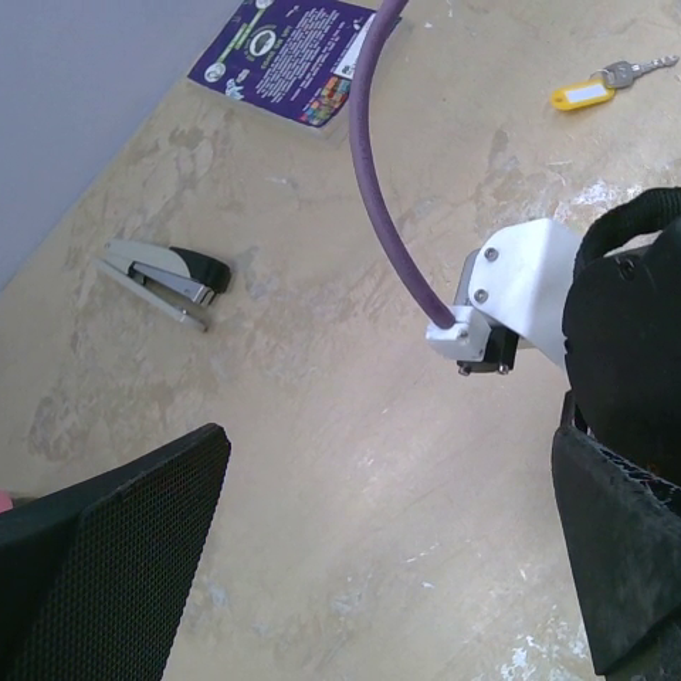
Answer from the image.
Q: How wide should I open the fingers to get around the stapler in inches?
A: 2.1 in
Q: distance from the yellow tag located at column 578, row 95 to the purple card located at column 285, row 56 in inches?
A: 11.2 in
